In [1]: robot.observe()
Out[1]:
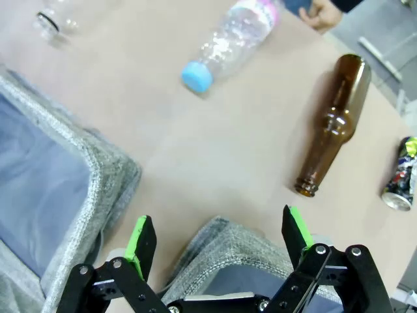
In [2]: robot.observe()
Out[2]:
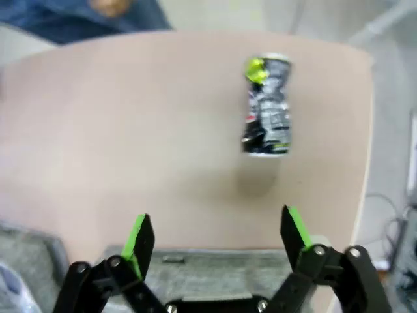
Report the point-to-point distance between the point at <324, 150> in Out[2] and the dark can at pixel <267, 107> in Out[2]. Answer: About 9.3 centimetres.
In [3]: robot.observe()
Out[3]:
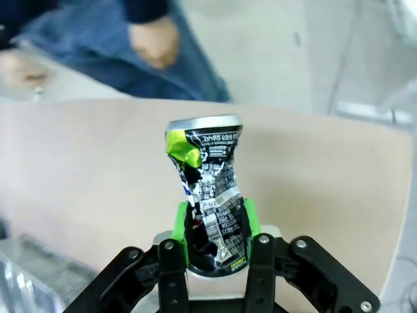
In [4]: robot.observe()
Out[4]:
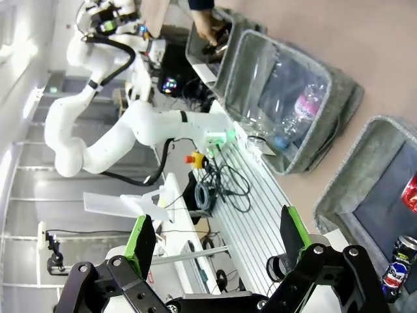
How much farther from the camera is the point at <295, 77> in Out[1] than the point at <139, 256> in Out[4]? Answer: 17.0 centimetres.
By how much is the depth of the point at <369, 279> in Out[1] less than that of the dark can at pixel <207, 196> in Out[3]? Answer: 7.2 centimetres.
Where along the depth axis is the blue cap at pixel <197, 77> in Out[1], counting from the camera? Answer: About 25.4 centimetres.
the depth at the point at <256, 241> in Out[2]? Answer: About 28.8 centimetres.
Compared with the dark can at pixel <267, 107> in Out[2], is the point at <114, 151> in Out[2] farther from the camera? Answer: Yes.
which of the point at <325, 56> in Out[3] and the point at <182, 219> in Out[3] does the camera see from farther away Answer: The point at <325, 56> in Out[3].
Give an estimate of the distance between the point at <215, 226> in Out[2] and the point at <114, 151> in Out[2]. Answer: About 16.2 centimetres.
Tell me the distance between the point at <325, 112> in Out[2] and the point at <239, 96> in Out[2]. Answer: About 10.8 centimetres.
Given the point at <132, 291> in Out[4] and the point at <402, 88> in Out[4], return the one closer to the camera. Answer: The point at <132, 291> in Out[4].
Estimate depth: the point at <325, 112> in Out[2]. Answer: About 26.1 centimetres.
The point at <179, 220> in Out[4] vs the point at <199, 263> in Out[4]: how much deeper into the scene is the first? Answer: About 16.4 centimetres.
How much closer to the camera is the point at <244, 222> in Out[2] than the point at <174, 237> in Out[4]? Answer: 76.8 centimetres.
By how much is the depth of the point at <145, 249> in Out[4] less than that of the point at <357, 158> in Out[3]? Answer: 13.9 centimetres.
